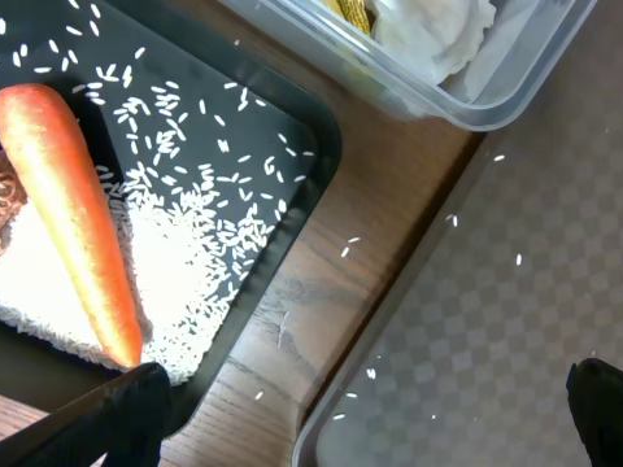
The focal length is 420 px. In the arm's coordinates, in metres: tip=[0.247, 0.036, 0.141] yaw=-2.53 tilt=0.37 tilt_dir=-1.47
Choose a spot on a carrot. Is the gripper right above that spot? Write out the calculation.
Carrot: pixel (38, 129)
Spot straight below the gripper: (321, 258)
Error right in the image ≈ -0.125 m
Error up in the image ≈ 0.067 m
Image right, in the arm's axes = (cos(yaw), sin(yaw)) = (cos(-2.53), sin(-2.53)) = (-0.819, -0.574)
Image up, in the arm's axes = (-sin(yaw), cos(yaw)) = (0.574, -0.819)
Move = error right * image right + error up * image up = -0.125 * (-0.819, -0.574) + 0.067 * (0.574, -0.819) = (0.141, 0.017) m
Goal = tip + move = (0.247, 0.036) + (0.141, 0.017) = (0.388, 0.053) m
Length of the move = sqrt(0.141^2 + 0.017^2) = 0.142 m
Lined up (within 0.02 m)? 0.142 >= 0.02, so no
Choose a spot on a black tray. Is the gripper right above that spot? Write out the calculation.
Black tray: pixel (9, 362)
Spot straight below the gripper: (321, 258)
Error right in the image ≈ -0.155 m
Error up in the image ≈ -0.045 m
Image right, in the arm's axes = (cos(yaw), sin(yaw)) = (cos(-2.53), sin(-2.53)) = (-0.819, -0.574)
Image up, in the arm's axes = (-sin(yaw), cos(yaw)) = (0.574, -0.819)
Move = error right * image right + error up * image up = -0.155 * (-0.819, -0.574) + (-0.045) * (0.574, -0.819) = (0.101, 0.126) m
Goal = tip + move = (0.247, 0.036) + (0.101, 0.126) = (0.348, 0.162) m
Length of the move = sqrt(0.101^2 + 0.126^2) = 0.161 m
Lined up (within 0.02 m)? 0.161 >= 0.02, so no
